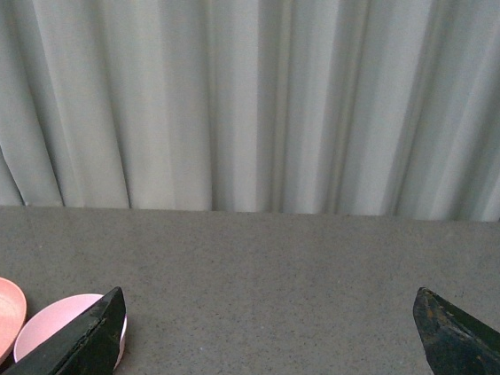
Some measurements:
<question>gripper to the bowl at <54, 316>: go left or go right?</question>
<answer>left</answer>
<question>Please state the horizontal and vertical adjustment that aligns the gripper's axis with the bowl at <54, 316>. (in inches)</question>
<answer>left 8.9 / down 9.8</answer>
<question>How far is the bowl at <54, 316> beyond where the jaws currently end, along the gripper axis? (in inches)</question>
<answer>9.1</answer>
